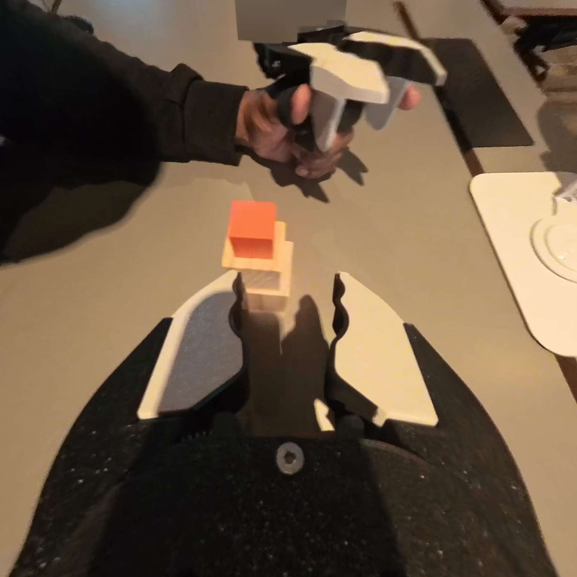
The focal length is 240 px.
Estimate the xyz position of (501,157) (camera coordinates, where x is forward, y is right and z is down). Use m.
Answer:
(0.327, 0.288, -0.176)

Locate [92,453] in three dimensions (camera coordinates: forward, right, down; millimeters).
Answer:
(52, -42, 36)

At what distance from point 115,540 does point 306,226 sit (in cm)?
26.5

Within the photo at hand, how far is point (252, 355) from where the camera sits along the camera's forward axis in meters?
0.223

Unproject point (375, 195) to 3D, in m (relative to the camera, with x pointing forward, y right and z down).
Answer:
(0.295, 0.106, -0.113)

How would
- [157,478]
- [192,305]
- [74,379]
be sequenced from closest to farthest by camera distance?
1. [157,478]
2. [192,305]
3. [74,379]

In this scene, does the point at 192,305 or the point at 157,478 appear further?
the point at 192,305

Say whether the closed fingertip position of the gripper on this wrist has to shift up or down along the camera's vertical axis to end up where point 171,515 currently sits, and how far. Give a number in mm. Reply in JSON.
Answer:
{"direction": "down", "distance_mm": 49}

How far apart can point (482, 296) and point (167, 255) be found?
0.333 meters

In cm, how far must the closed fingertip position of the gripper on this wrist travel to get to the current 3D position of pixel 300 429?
14.3

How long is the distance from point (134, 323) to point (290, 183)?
228 millimetres

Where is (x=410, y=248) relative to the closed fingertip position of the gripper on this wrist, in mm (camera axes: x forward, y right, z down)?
(128, 137, -34)

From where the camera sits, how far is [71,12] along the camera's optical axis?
39.4cm

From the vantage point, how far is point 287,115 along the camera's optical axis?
19.6 centimetres

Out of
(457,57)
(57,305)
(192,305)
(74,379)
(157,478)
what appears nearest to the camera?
(157,478)

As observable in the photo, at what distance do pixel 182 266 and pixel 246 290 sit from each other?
9.9cm

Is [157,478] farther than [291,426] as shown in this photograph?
No

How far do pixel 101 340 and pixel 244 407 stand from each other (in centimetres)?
14.4

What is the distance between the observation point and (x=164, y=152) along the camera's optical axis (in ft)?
0.921

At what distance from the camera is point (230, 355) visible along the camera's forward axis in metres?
0.075

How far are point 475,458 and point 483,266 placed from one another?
28.4cm

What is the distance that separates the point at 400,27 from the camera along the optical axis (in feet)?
1.401

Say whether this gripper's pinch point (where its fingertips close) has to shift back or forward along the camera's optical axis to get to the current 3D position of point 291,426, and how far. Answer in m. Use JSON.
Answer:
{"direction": "forward", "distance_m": 0.061}

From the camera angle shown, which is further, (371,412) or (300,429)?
(300,429)

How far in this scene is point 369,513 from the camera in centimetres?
4.2

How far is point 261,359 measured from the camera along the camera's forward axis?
0.728 feet

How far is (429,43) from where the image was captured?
1.360 feet
